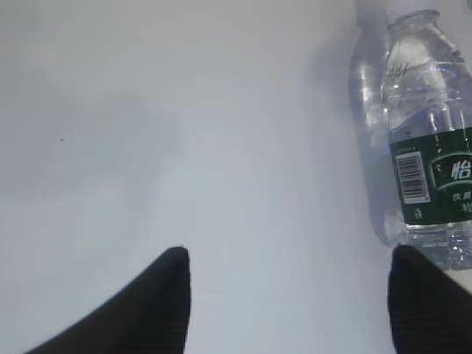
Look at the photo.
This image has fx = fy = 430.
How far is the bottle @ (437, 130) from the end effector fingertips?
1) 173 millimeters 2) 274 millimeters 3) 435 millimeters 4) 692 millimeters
1) 173 millimeters
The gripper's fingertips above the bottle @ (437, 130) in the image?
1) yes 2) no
2) no
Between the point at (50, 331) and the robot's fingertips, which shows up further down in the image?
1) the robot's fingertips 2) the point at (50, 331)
2) the point at (50, 331)
